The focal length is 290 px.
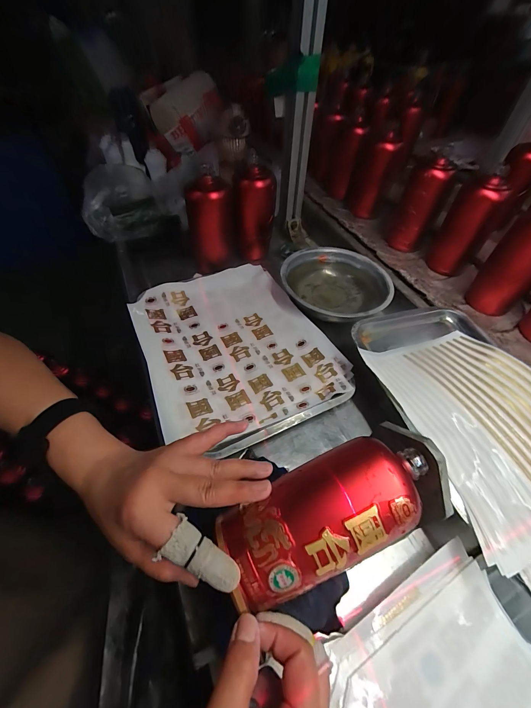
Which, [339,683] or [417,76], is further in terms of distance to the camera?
[417,76]

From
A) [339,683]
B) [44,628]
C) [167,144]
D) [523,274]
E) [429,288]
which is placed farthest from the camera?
[167,144]

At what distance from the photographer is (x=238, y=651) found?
182mm

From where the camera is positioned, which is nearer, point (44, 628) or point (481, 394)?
point (44, 628)

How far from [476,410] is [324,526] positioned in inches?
11.43

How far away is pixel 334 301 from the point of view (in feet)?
1.837

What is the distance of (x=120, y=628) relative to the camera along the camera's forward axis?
0.295m

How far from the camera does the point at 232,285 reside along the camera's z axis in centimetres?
57.8

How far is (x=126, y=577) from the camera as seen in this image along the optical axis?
330 mm

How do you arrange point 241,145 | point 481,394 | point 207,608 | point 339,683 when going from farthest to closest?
1. point 241,145
2. point 481,394
3. point 207,608
4. point 339,683

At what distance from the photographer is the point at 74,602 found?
9.30 inches

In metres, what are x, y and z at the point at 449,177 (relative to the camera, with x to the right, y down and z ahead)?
(0.350, -0.336, 0.551)

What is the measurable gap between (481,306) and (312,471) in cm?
48.5

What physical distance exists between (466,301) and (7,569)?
70.9 centimetres

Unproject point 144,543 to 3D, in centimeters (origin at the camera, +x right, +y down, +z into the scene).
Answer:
(-9.3, 14.6, 22.3)

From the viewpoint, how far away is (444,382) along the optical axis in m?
0.410

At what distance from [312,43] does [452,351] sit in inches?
22.91

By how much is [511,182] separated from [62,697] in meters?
1.066

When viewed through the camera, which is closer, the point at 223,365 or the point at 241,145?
the point at 223,365

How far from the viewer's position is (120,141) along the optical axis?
27.21 inches

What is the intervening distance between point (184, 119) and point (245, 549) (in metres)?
0.837

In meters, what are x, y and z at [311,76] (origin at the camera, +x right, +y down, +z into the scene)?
(0.085, -0.507, 0.528)

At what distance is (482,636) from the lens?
26.8 cm
